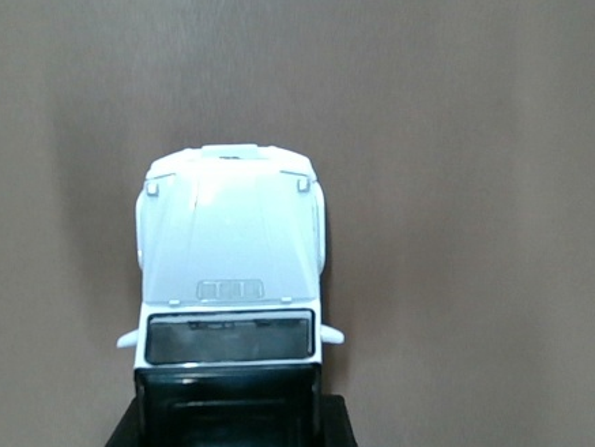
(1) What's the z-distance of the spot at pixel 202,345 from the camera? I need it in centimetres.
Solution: 12.6 centimetres
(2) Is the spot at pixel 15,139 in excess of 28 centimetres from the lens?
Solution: No
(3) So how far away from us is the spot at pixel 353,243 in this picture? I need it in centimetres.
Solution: 16.7 centimetres
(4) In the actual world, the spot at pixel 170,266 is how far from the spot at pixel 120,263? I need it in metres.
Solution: 0.038 metres
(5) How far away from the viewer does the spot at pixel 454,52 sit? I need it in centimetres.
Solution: 16.3 centimetres
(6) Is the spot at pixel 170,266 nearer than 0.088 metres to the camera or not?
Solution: No
